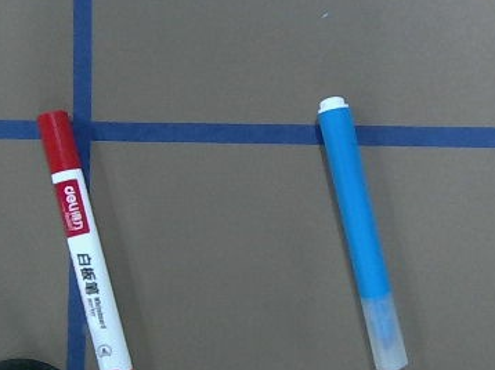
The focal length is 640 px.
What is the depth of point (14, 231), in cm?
32.6
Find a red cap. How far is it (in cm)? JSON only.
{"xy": [55, 129], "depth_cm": 30.9}
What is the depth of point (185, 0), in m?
0.318
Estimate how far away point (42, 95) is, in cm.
32.5
